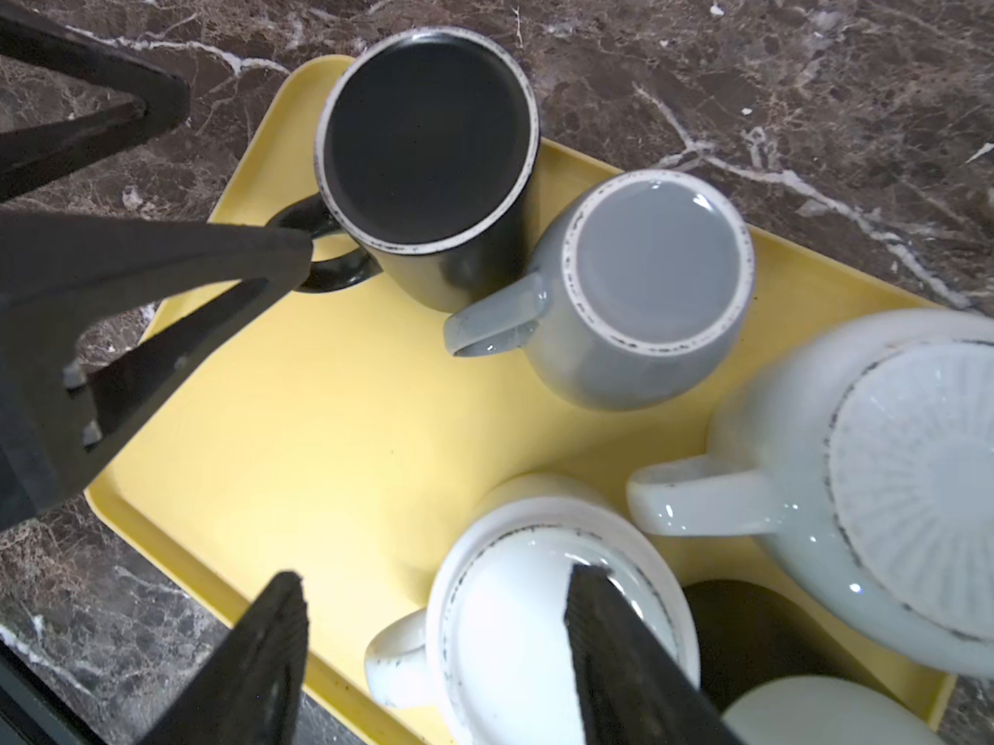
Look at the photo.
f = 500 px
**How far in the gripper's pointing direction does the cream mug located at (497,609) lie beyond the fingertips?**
3.6 centimeters.

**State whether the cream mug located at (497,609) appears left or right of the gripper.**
Right.

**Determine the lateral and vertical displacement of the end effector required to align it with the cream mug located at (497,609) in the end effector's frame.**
Right 1.9 centimeters / down 5.8 centimeters.

